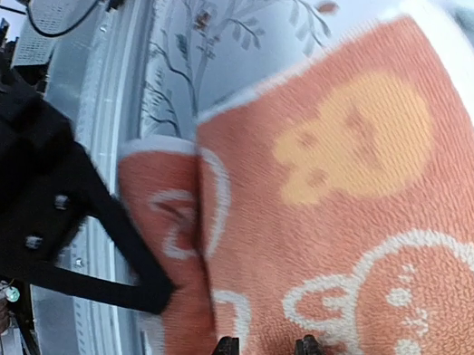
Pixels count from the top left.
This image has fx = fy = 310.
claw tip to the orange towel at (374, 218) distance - 5.4 cm
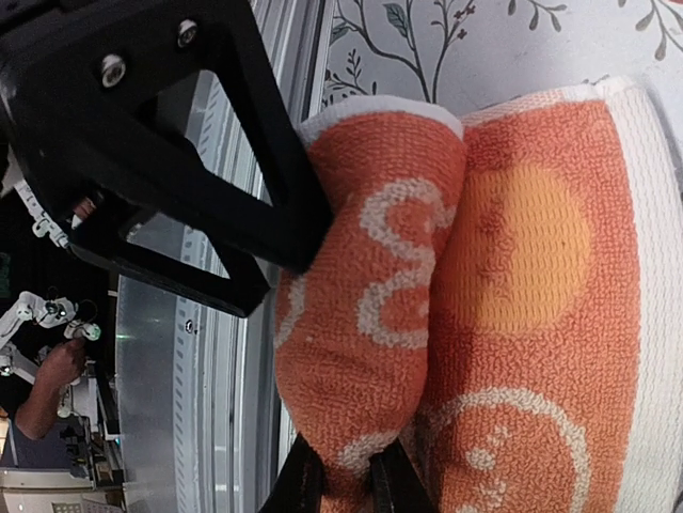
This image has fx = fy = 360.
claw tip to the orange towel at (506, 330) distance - 5.2 cm
